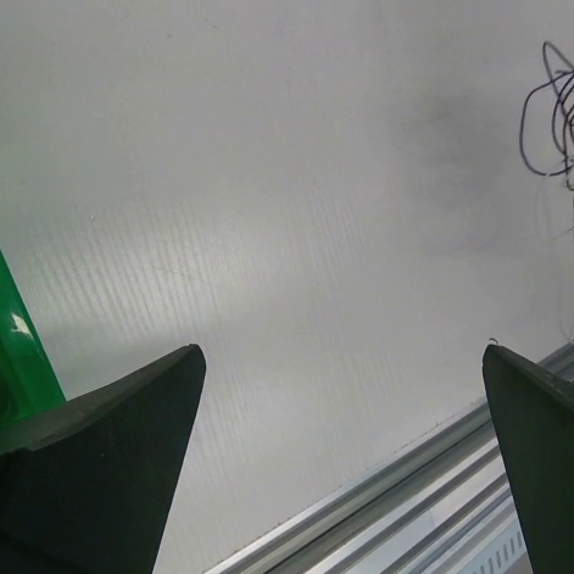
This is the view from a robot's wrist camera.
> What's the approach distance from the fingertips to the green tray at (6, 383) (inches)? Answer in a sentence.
Only counting the approach direction, the green tray is forward of the fingertip plane by 0.7 inches.
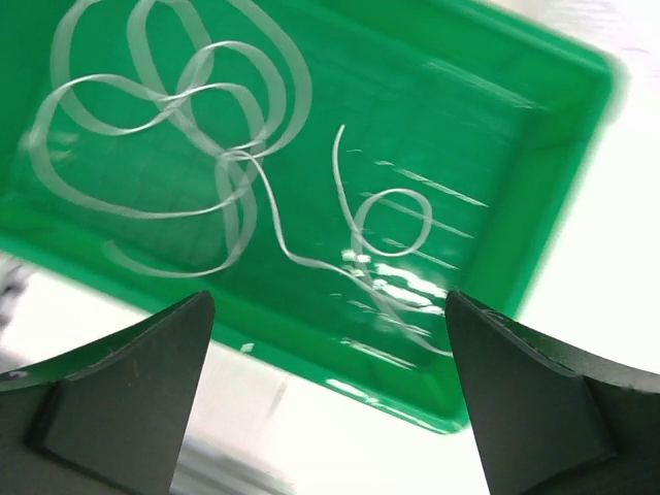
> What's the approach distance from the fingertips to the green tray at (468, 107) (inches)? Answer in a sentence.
Only counting the approach direction, the green tray is forward of the fingertip plane by 7.3 inches.
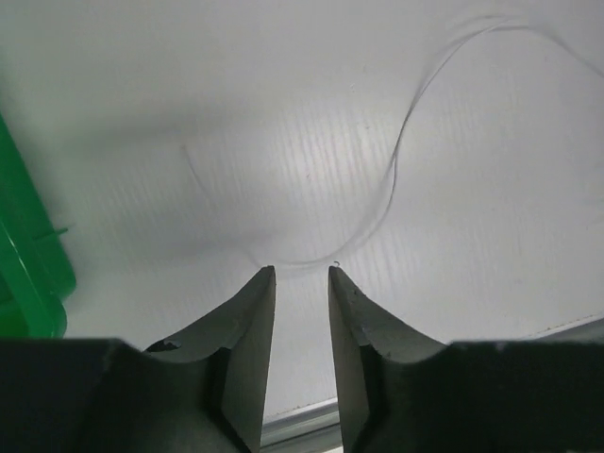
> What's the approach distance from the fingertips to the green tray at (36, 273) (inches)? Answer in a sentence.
Only counting the approach direction, the green tray is forward of the fingertip plane by 0.2 inches.
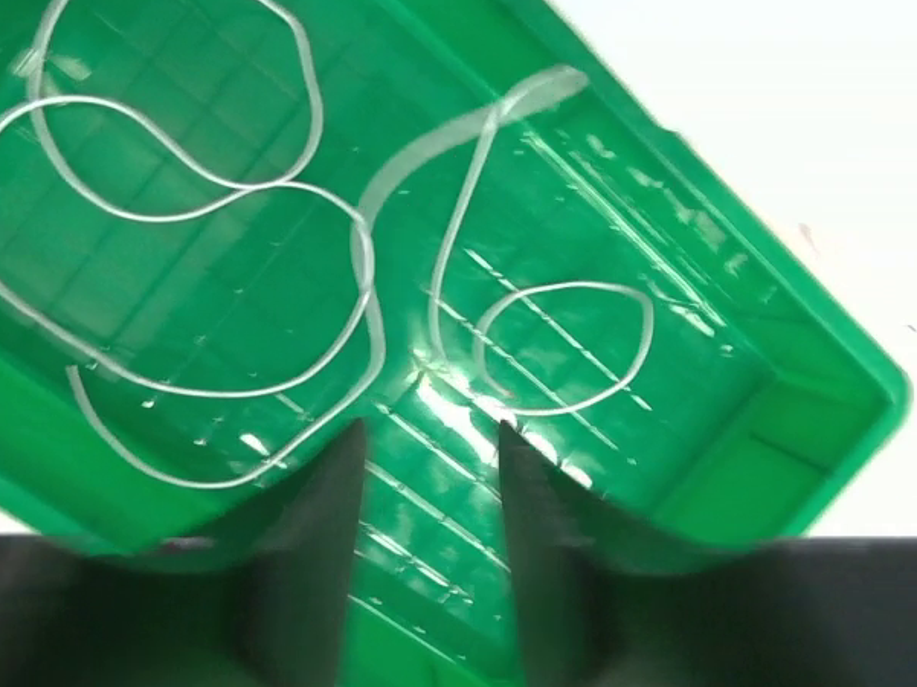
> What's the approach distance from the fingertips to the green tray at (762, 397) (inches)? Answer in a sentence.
Only counting the approach direction, the green tray is forward of the fingertip plane by 3.6 inches.
